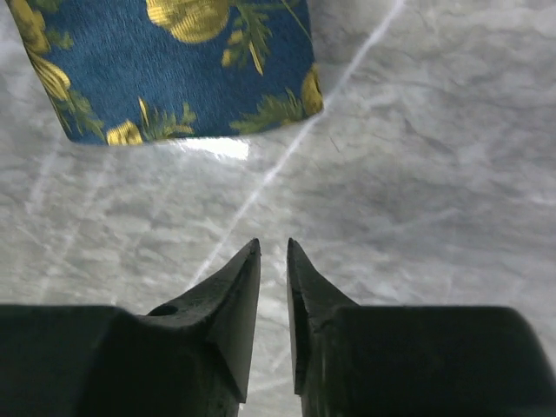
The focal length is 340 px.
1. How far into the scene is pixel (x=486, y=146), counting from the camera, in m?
0.155 m
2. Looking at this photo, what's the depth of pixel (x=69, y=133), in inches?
4.6 in
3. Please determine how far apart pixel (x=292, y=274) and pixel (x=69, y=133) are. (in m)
0.091 m
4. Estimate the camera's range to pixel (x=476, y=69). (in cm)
14.2 cm
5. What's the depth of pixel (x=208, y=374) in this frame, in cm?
5.9 cm
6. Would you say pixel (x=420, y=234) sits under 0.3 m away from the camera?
yes
